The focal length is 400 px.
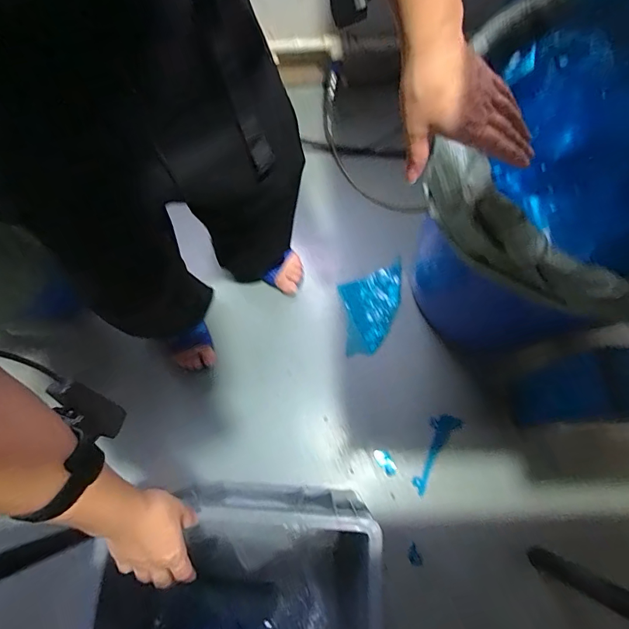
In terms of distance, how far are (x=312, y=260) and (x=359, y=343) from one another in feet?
0.728

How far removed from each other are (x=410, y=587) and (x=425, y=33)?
973 millimetres

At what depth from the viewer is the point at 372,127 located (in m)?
0.954

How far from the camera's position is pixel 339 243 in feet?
3.076

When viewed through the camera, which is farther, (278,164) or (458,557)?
(458,557)

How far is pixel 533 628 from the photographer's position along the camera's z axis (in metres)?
0.738

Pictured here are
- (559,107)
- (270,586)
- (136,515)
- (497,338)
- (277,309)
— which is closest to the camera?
(136,515)

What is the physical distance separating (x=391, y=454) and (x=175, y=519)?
0.504m

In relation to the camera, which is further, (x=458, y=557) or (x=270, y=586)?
(x=458, y=557)

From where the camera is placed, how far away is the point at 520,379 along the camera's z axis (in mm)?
784

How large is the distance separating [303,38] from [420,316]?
675mm

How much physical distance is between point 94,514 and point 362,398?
0.592 m

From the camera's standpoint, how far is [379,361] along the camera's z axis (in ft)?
2.844

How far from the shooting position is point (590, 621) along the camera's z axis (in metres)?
0.707

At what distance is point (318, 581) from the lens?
706 mm

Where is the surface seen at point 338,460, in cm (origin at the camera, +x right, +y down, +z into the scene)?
(4.9, 29.7, 80.3)

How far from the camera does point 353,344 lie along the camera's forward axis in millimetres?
867

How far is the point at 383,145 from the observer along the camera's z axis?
951mm

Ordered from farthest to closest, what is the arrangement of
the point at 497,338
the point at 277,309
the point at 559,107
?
the point at 277,309
the point at 497,338
the point at 559,107

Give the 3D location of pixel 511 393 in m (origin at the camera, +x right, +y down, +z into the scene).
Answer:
(0.394, 0.158, 0.802)

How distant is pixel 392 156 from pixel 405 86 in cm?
62.5

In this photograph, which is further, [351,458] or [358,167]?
[358,167]

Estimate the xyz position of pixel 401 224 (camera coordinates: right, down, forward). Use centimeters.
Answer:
(19.8, -20.5, 91.5)
